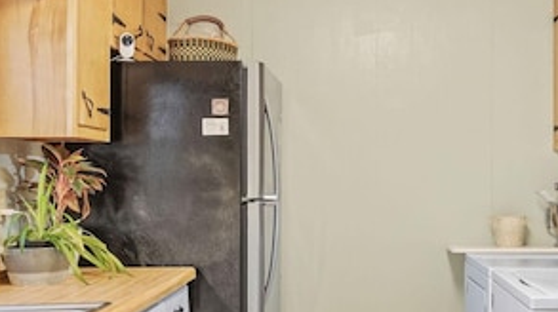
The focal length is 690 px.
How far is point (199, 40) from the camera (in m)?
3.03
